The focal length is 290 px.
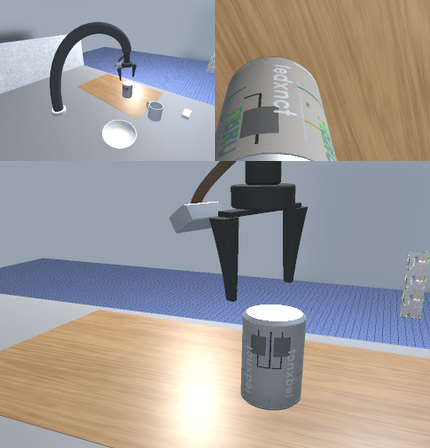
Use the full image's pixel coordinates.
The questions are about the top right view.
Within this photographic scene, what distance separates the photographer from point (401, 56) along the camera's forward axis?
0.756 ft

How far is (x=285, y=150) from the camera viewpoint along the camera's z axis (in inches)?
4.96

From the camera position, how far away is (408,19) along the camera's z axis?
0.216m

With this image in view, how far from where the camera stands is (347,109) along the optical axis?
0.815ft

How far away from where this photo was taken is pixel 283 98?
0.163m
